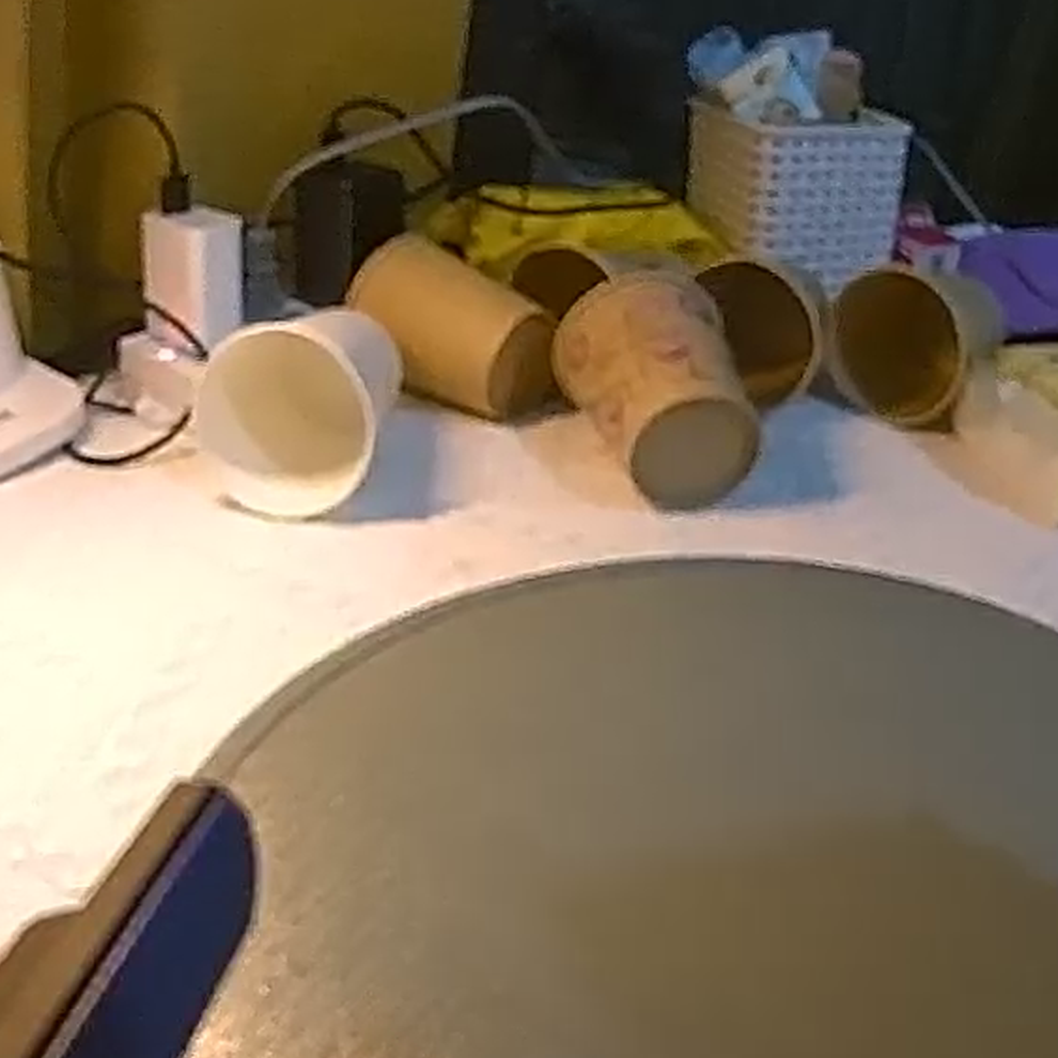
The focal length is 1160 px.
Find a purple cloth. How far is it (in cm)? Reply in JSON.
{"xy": [1057, 284], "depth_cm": 64.1}
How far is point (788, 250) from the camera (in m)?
0.613
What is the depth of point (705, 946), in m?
0.253
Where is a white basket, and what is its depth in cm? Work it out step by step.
Position in the image: (807, 192)
Endpoints: (688, 191), (900, 201)
Size in the image = √((900 − 688)² + (201 − 191)²) = 212 px
Actual size ≈ 12.0 cm
Distance = focal length × actual size / size in the image = 1160 × 12.0 / 212 = 65.7 cm
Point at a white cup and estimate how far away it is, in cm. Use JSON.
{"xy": [294, 395], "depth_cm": 39.9}
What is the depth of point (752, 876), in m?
0.274
